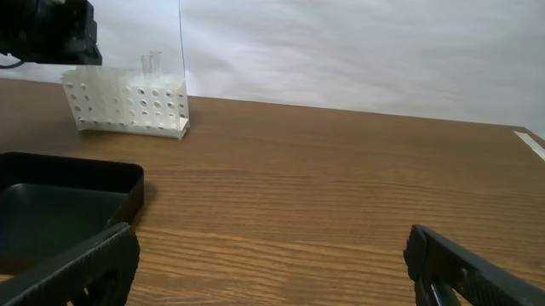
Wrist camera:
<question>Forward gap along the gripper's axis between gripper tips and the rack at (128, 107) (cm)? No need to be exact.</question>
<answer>35 centimetres</answer>
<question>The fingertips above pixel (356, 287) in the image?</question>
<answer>yep</answer>
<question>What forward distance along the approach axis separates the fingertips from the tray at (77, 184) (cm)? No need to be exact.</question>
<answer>21 centimetres</answer>
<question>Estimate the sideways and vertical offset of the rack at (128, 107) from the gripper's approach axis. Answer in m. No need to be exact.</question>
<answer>left: 0.24 metres, then down: 0.07 metres</answer>
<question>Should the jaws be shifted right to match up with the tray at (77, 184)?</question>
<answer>nope</answer>
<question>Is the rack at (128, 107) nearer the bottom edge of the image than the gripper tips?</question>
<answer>nope</answer>
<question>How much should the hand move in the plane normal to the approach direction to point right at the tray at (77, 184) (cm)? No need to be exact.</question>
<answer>left: 24 centimetres, then down: 12 centimetres</answer>
